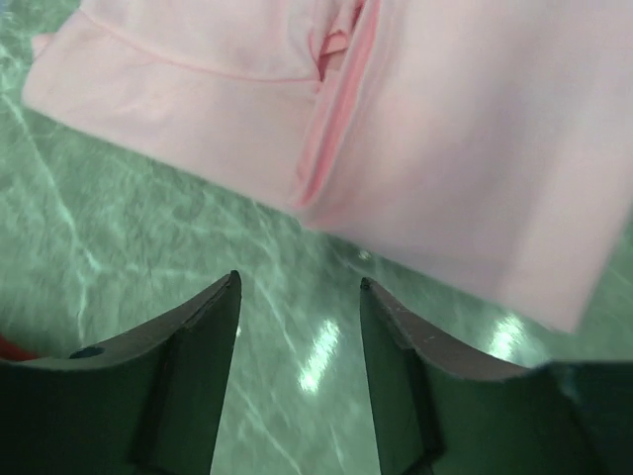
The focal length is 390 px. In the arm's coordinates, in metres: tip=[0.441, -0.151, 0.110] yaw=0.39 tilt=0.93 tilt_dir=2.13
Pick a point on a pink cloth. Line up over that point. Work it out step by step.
Pink cloth: at (465, 145)
Going straight down, the gripper lands at: (340, 273)
Error right in the image ≈ 0.075 m
Error up in the image ≈ 0.077 m
Image right, in the arm's axes = (cos(yaw), sin(yaw)) = (cos(0.39), sin(0.39)) = (0.925, 0.380)
Image up, in the arm's axes = (-sin(yaw), cos(yaw)) = (-0.380, 0.925)
Move = error right × image right + error up × image up = 0.075 × (0.925, 0.380) + 0.077 × (-0.380, 0.925) = (0.040, 0.100) m
Goal = tip + move = (0.441, -0.151) + (0.040, 0.100) = (0.481, -0.051) m
Length of the move = √(0.040² + 0.100²) = 0.108 m
Already lined up (within 0.02 m)? 0.108 ≥ 0.02, so no
